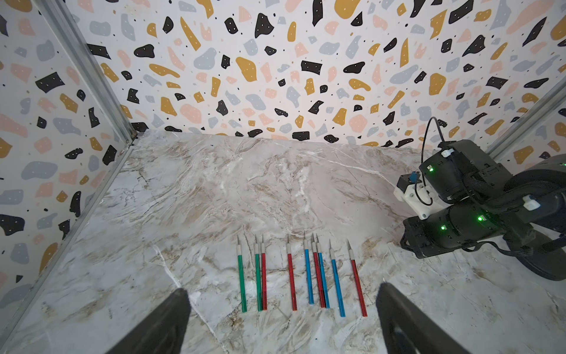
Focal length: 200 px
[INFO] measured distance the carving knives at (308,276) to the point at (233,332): 15.5 cm
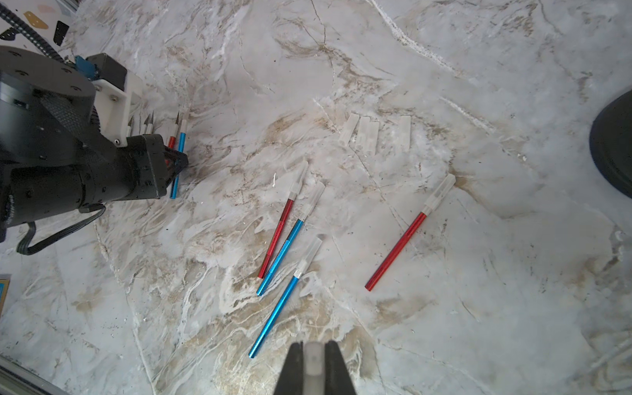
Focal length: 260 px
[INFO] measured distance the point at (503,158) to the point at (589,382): 19.0 cm
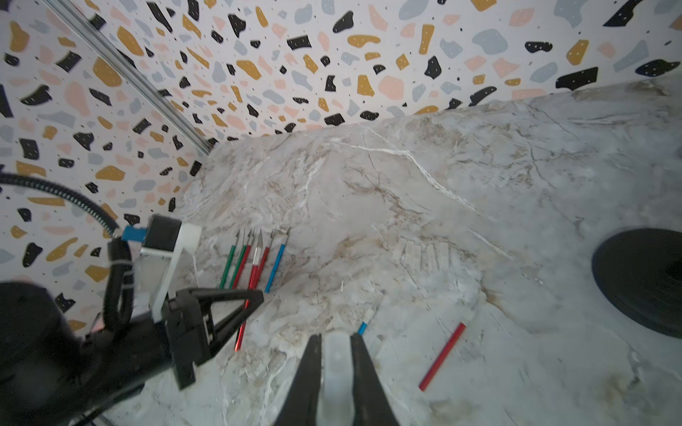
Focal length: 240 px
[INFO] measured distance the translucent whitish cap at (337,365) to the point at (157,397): 55.8 cm
